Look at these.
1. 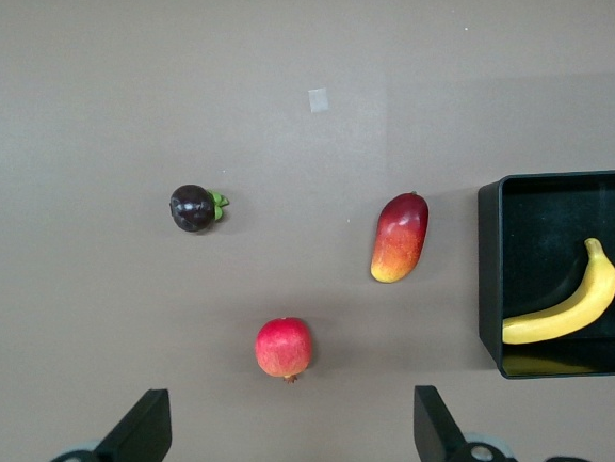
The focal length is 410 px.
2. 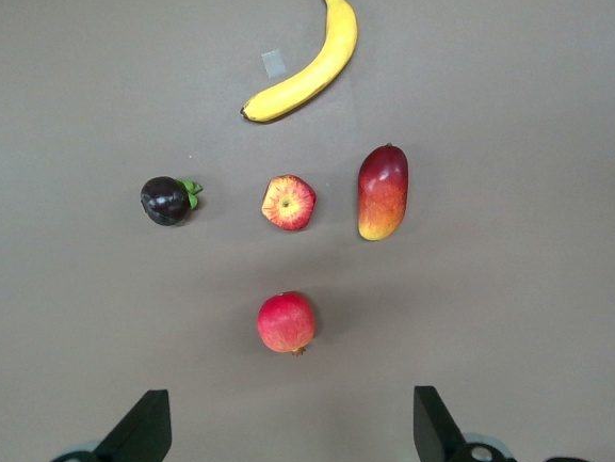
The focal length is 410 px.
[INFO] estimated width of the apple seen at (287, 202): 6 cm.
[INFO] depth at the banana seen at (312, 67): 50 cm.
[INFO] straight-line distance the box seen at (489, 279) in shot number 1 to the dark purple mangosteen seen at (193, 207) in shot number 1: 39 cm.
